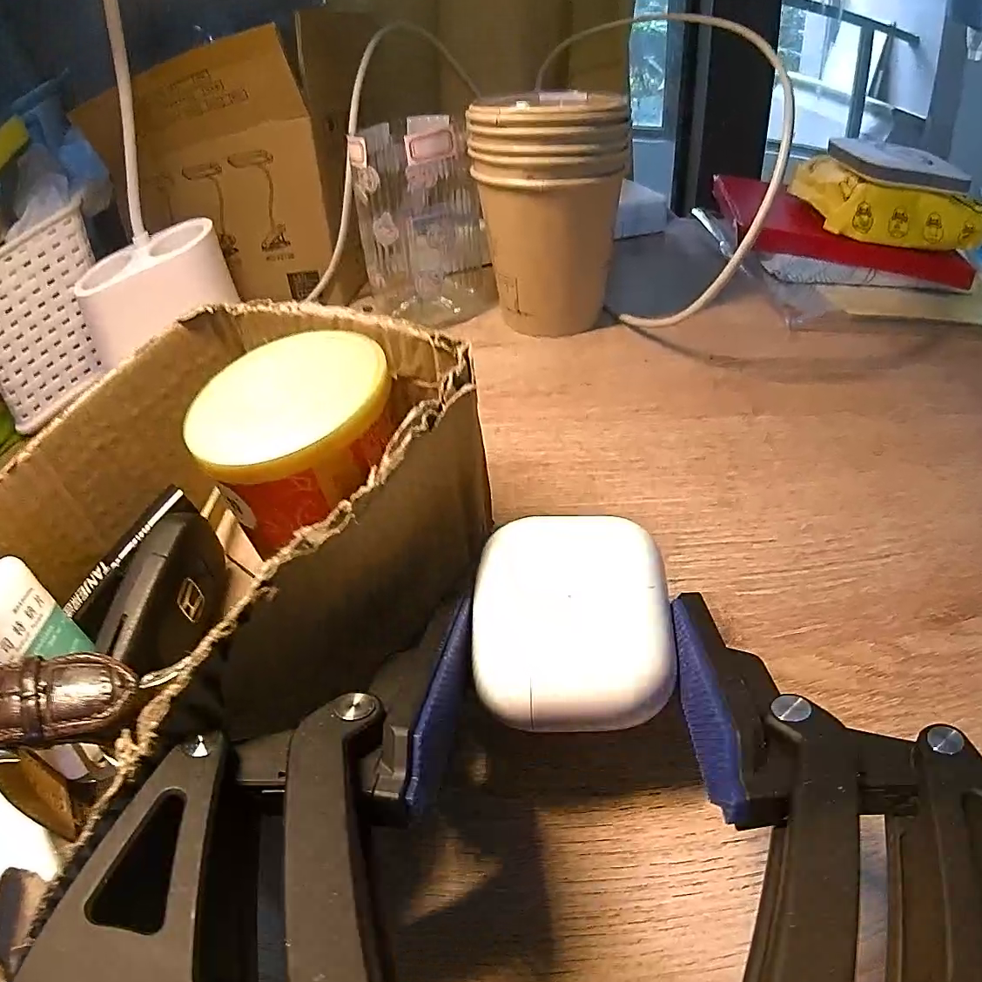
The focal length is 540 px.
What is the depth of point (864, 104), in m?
1.526
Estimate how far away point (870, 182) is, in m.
0.256
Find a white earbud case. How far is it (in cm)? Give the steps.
Location: (575, 622)
Opposite edges: (472, 624), (672, 624)
Size in the image = 672 - 472 = 200 px
Real size ≈ 4.2 cm
Depth = focal length * real size / size in the image = 540 * 4.2 / 200 = 11.3 cm
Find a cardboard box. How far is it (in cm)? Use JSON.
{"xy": [405, 557], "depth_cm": 11.8}
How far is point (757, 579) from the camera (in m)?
0.163
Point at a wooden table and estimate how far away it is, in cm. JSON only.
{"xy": [884, 505], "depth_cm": 18.3}
